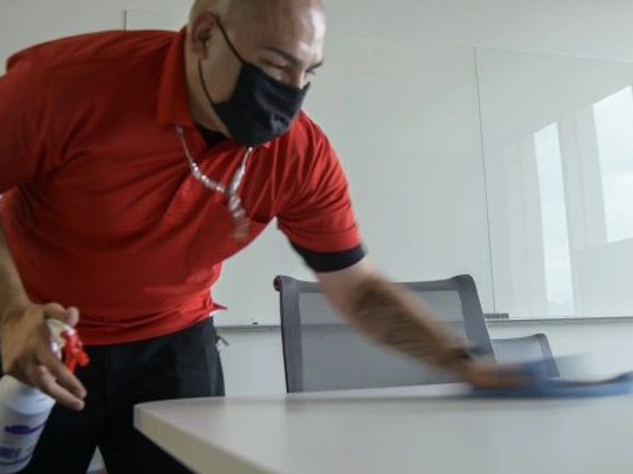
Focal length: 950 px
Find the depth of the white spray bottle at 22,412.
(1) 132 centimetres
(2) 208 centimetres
(1) 132 centimetres

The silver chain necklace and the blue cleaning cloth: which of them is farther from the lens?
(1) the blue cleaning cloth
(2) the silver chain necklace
(2) the silver chain necklace

